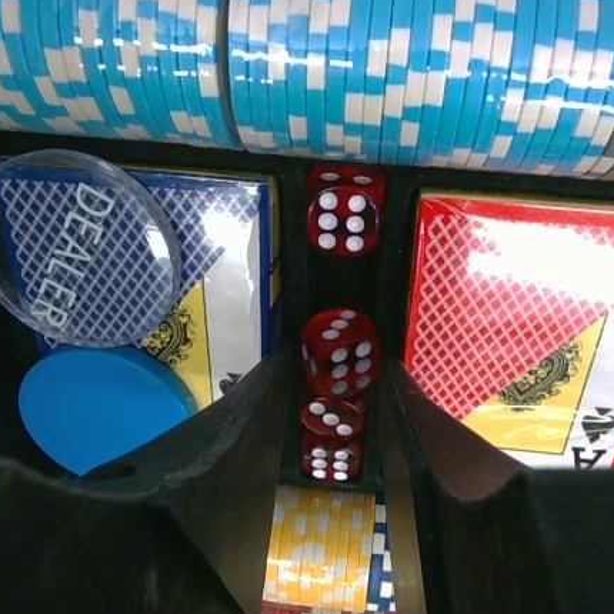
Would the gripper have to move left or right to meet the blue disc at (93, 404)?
Left.
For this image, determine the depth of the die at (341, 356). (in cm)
14.4 centimeters.
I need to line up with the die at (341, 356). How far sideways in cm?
0.3 centimeters right.
